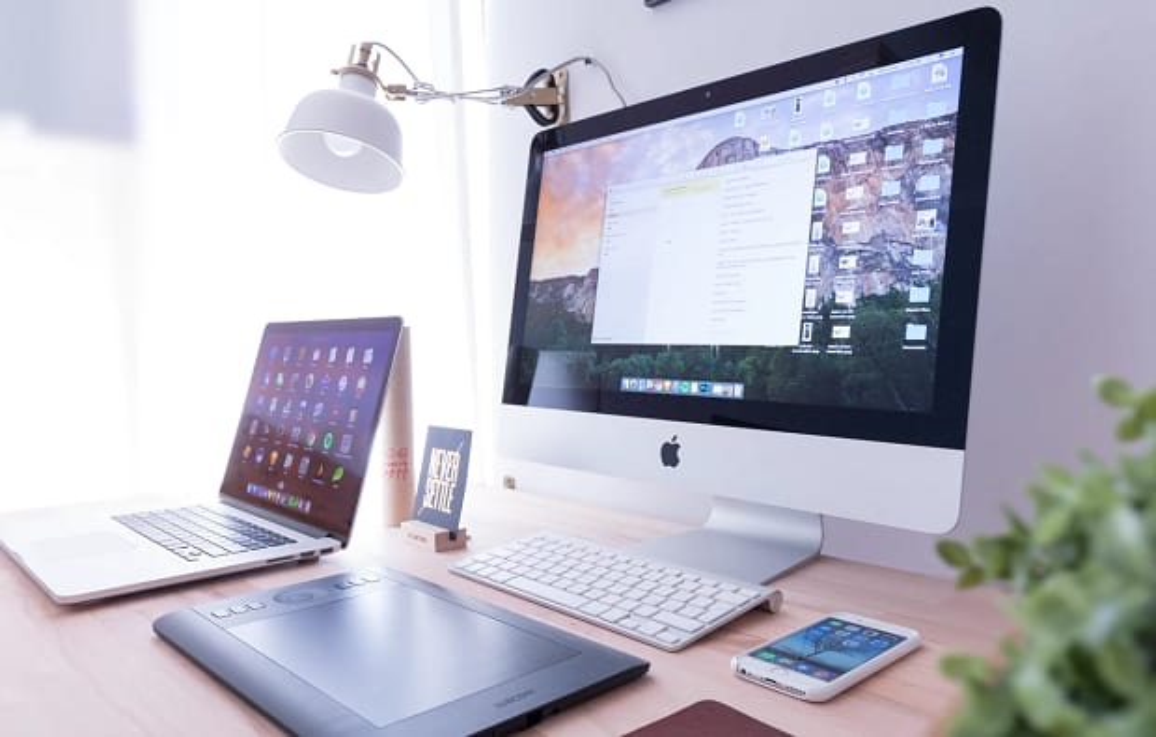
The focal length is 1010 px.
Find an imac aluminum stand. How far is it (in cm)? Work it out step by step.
Pixel: (744, 542)
Edge pixels: (634, 549), (821, 536)
Apparent size = √((821 - 634)² + (549 - 536)²) = 187 px
Actual size ≈ 16.7 cm
Distance = focal length · actual size / apparent size = 1010 · 16.7 / 187 = 90.2 cm
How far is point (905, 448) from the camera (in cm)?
74.2
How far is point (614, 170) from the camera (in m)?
0.99
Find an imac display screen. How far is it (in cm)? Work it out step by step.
Pixel: (769, 247)
Edge pixels: (511, 340), (985, 168)
Apparent size = √((985 - 511)² + (340 - 168)²) = 504 px
Actual size ≈ 41.8 cm
Distance = focal length · actual size / apparent size = 1010 · 41.8 / 504 = 83.8 cm
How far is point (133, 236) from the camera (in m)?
1.25
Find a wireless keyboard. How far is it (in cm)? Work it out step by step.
Pixel: (618, 586)
Edge pixels: (454, 564), (774, 609)
Apparent size = √((774 - 454)² + (609 - 564)²) = 323 px
Actual size ≈ 25.0 cm
Distance = focal length · actual size / apparent size = 1010 · 25.0 / 323 = 78.2 cm
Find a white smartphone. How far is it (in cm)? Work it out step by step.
Pixel: (826, 655)
Edge pixels: (735, 674), (918, 635)
Apparent size = √((918 - 735)² + (674 - 635)²) = 187 px
Actual size ≈ 12.3 cm
Distance = focal length · actual size / apparent size = 1010 · 12.3 / 187 = 66.4 cm
